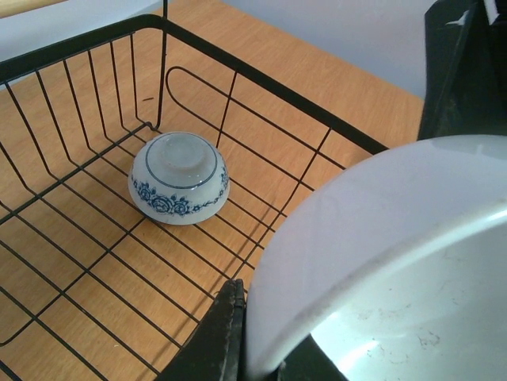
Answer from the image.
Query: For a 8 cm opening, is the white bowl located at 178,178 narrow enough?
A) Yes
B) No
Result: B)
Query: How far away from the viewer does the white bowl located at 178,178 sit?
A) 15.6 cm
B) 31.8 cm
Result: B)
